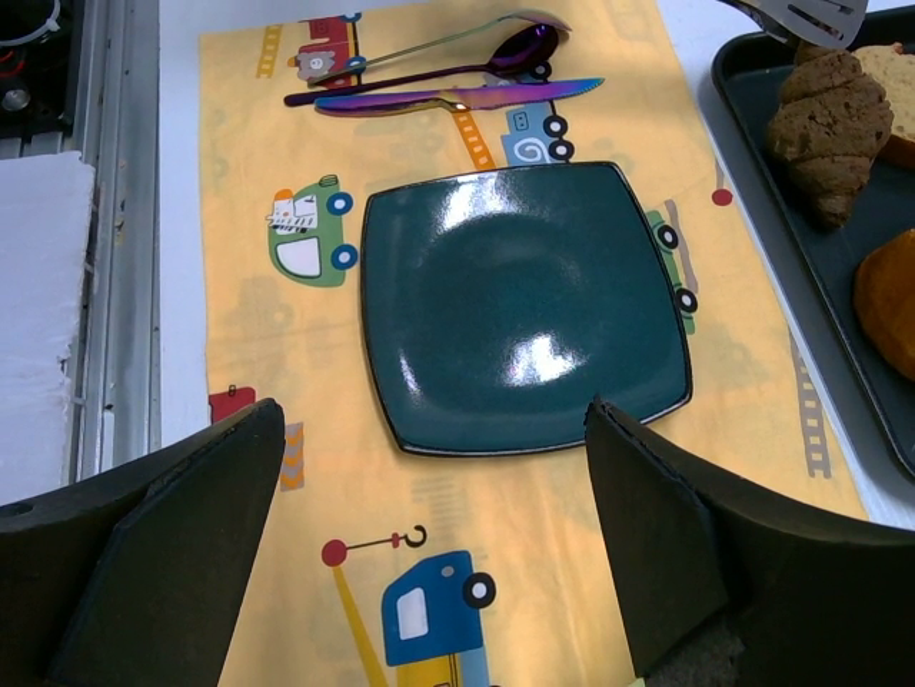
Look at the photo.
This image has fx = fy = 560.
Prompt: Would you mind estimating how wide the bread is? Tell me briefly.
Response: 6.6 cm wide.

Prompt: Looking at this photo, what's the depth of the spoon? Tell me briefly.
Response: Its depth is about 42.0 cm.

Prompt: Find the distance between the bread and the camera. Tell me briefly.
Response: Around 34.7 cm.

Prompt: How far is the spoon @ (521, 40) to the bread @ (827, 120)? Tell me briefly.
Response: My estimate is 21.8 cm.

